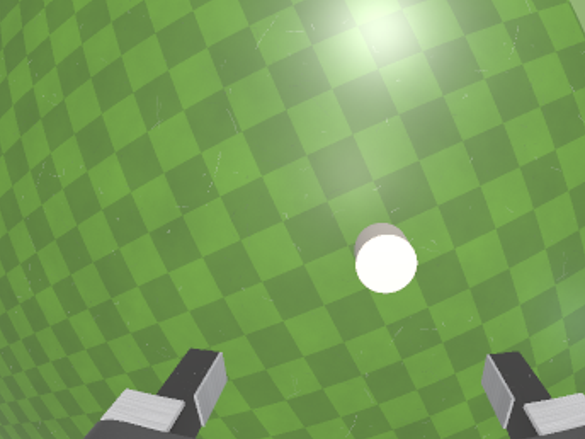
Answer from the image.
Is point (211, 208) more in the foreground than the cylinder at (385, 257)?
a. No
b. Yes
a. No
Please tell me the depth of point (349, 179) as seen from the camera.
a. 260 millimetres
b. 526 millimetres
a. 260 millimetres
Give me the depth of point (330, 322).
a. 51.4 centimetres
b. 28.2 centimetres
b. 28.2 centimetres
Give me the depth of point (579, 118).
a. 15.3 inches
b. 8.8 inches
b. 8.8 inches
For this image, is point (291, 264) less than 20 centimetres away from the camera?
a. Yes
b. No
b. No
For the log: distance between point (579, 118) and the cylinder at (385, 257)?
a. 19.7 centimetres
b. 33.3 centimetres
a. 19.7 centimetres
